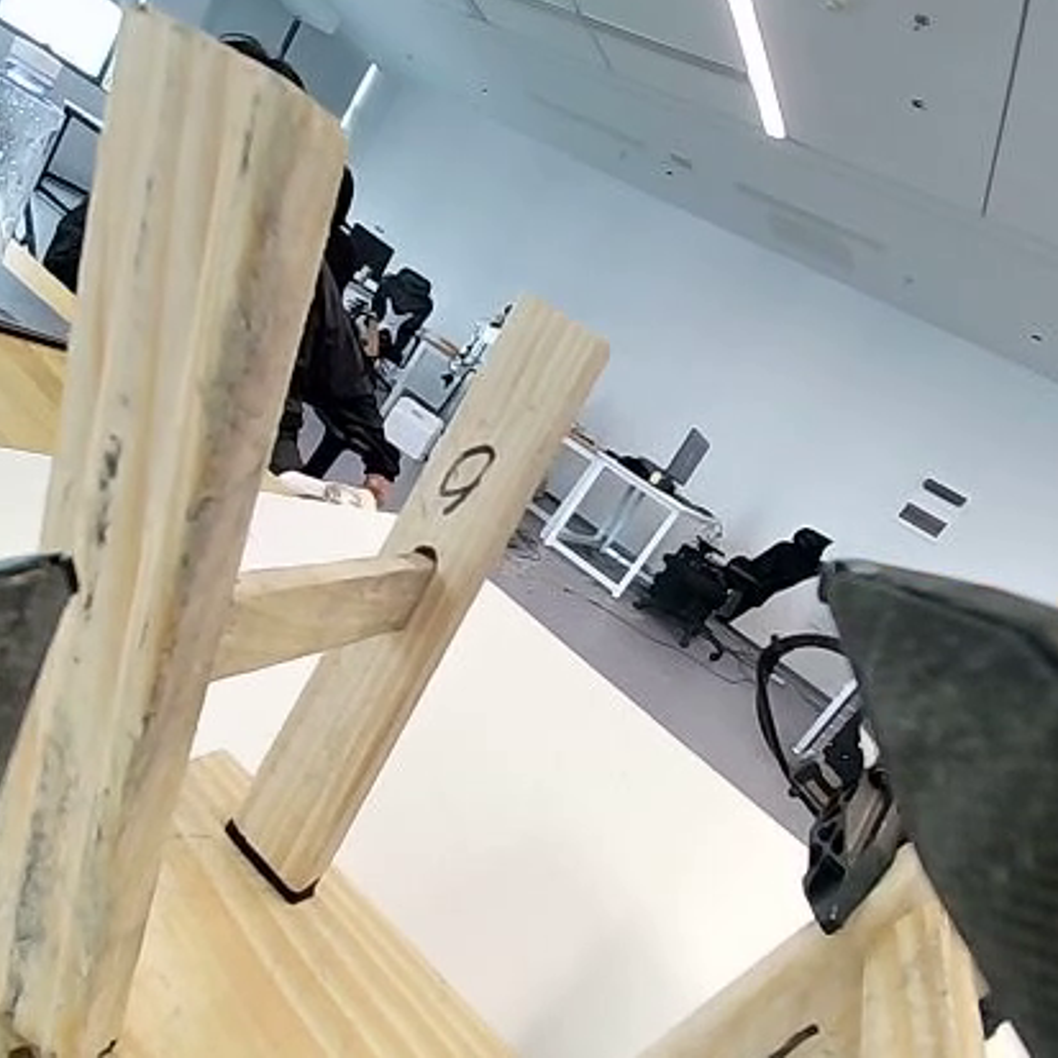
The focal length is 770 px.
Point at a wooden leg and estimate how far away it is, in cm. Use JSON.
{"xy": [482, 475], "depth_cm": 23.0}
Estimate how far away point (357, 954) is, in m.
0.26
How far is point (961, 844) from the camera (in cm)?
6.8
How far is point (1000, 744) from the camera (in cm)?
6.3
